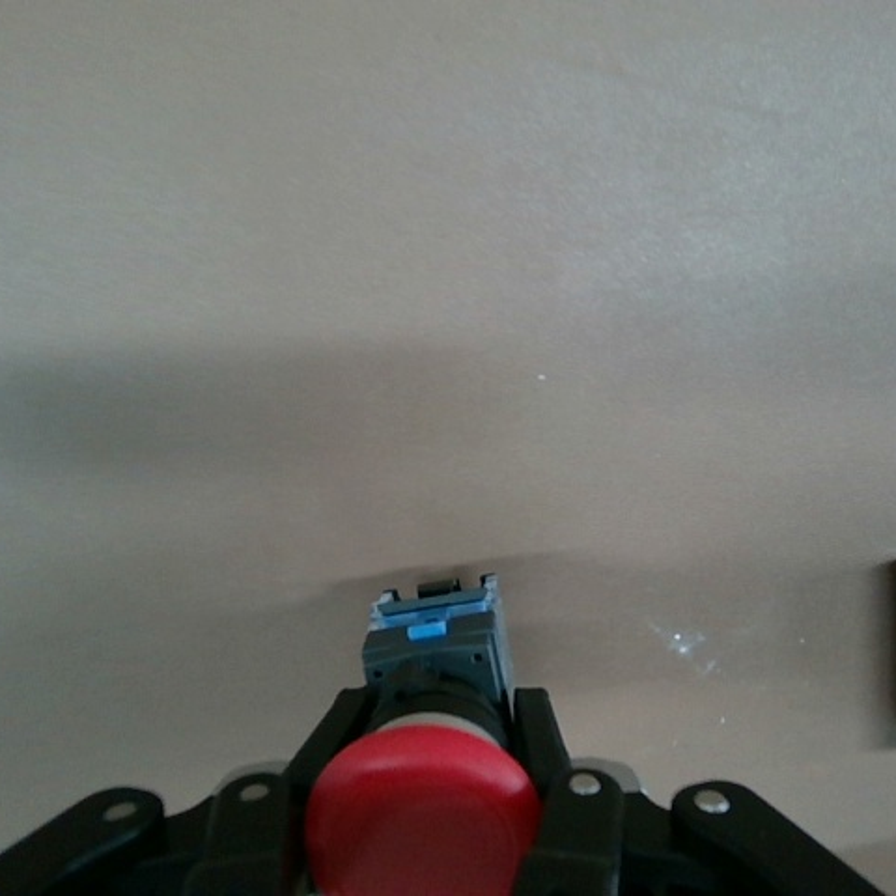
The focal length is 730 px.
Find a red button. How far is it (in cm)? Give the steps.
Location: (422, 811)
Edge pixels: (307, 811), (540, 811)
Apparent size = 540 - 307 = 233 px
Real size ≈ 3.7 cm
Distance from the camera = focal length * real size / apparent size = 730 * 3.7 / 233 = 11.6 cm
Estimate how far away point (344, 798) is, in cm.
11.3
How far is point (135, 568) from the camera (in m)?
0.19
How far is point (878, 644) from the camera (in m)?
0.22
